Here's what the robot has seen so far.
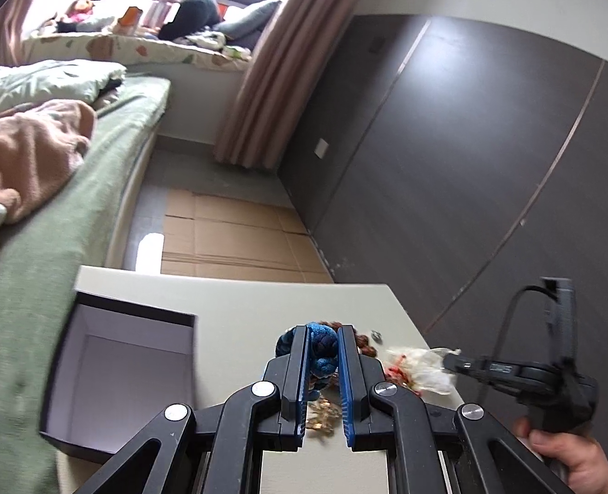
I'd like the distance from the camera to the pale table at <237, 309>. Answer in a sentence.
The camera's distance to the pale table at <237, 309> comes out to 0.294 m.
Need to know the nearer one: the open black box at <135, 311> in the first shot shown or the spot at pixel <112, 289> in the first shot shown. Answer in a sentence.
Checking the open black box at <135, 311> in the first shot shown against the spot at pixel <112, 289> in the first shot shown, the one with less depth is the open black box at <135, 311> in the first shot shown.
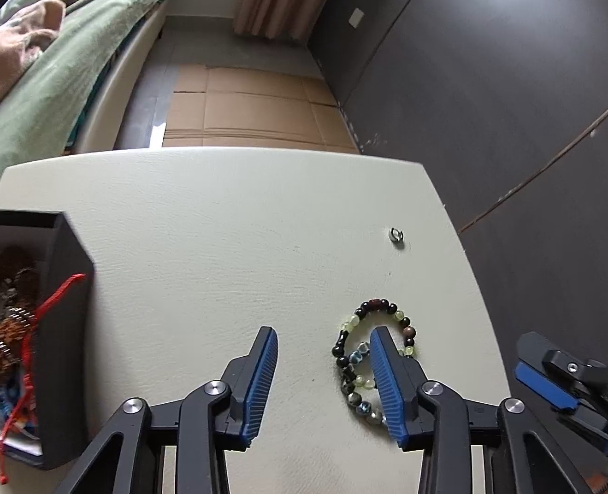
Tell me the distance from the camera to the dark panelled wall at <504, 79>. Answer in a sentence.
The depth of the dark panelled wall at <504, 79> is 0.437 m.
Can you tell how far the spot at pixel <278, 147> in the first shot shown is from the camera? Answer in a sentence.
Seen from the camera, the spot at pixel <278, 147> in the first shot shown lies at a depth of 1.633 m.
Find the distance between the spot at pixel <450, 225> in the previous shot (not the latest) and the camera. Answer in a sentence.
The camera sees the spot at pixel <450, 225> in the previous shot (not the latest) at a depth of 0.715 m.
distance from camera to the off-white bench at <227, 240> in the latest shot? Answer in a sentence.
The camera's distance to the off-white bench at <227, 240> in the latest shot comes out to 0.182 m.
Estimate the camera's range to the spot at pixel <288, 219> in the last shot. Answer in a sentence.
The camera is separated from the spot at pixel <288, 219> in the last shot by 0.205 m.
